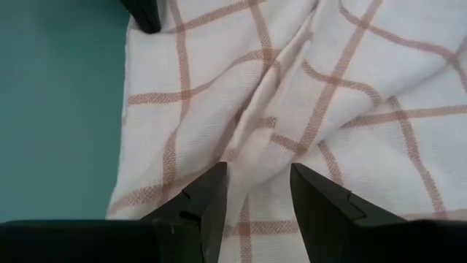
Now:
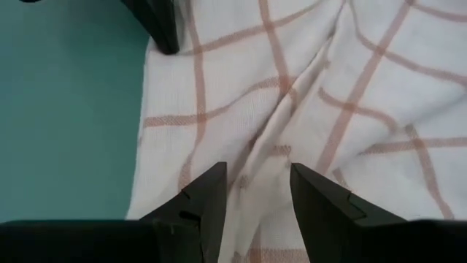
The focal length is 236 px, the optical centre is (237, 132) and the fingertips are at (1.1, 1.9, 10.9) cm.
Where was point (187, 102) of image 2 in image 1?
[171, 80]
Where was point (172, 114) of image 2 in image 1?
[156, 91]
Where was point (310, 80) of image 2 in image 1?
[294, 53]
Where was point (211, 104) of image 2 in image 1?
[195, 81]
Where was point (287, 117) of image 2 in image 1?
[272, 89]
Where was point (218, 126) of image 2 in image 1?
[203, 101]
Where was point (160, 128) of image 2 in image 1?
[145, 106]
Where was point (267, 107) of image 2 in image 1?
[251, 80]
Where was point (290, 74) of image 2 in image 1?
[274, 47]
